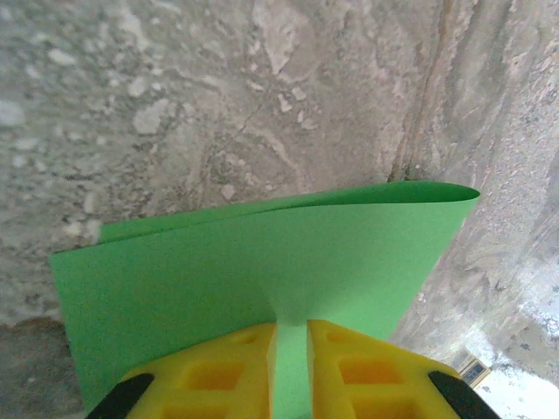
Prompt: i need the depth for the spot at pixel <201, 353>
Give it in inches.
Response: About 2.8 inches from the camera.

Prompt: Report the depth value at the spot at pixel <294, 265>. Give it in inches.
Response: Depth: 3.1 inches.

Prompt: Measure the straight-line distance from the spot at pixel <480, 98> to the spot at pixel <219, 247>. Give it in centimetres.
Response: Just about 7.6 centimetres.

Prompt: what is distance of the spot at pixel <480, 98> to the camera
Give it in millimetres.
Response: 88 millimetres from the camera.

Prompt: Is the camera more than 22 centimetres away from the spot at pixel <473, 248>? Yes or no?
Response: No

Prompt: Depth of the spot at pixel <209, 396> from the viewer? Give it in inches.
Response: It's 2.3 inches away.

